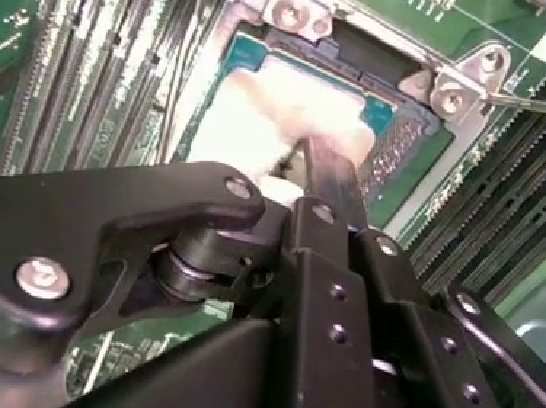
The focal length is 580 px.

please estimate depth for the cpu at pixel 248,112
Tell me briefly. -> About 148 millimeters.
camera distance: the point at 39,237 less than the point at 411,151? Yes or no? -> yes
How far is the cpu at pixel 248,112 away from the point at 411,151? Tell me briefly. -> Best guess: 46 millimeters.
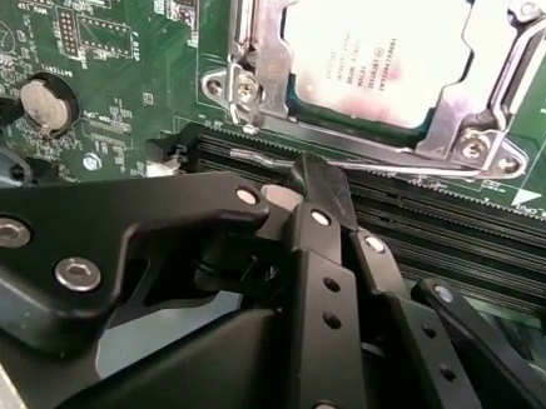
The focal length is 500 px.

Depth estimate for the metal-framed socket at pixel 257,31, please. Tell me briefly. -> Roughly 142 millimeters.
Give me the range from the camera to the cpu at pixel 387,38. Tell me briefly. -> I'd estimate 130 millimeters.
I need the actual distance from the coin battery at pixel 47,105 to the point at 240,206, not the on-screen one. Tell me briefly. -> They're about 113 millimeters apart.
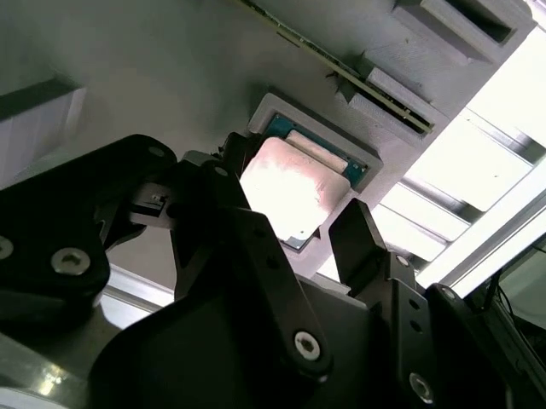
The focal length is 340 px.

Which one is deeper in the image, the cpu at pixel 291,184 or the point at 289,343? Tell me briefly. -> It's the cpu at pixel 291,184.
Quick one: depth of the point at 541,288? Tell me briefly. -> Looks like 1110 millimeters.
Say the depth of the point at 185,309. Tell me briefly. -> 70 millimeters or so.
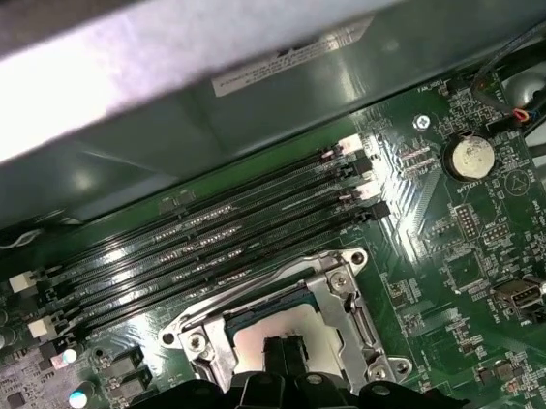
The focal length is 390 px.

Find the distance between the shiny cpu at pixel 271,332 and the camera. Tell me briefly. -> Somewhere near 172 millimeters.
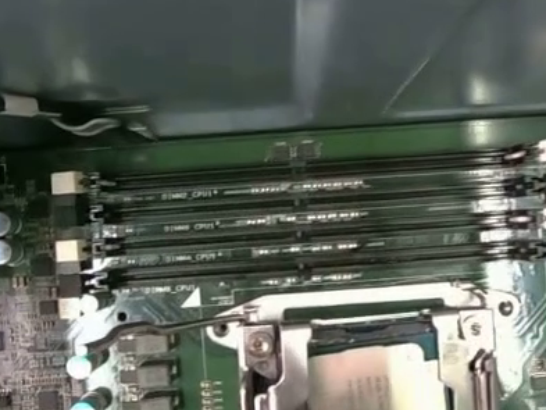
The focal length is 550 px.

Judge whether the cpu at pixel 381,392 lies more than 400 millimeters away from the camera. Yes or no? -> no
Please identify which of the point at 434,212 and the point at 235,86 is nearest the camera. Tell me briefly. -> The point at 235,86 is nearer the lens.
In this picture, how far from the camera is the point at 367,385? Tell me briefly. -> Close to 172 millimeters.
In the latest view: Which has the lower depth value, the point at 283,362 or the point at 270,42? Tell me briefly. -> Should be the point at 270,42.
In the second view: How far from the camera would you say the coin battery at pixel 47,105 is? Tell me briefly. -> It's 186 millimeters away.
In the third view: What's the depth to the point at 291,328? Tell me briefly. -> Close to 67 millimeters.
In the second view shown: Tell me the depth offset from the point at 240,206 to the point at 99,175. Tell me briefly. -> Just about 96 millimeters.
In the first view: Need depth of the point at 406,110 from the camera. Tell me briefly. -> I'd estimate 152 millimeters.
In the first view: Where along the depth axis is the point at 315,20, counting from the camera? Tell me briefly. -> The point at 315,20 sits about 141 millimeters away.
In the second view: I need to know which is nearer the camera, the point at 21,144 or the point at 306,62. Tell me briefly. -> The point at 306,62 is closer.
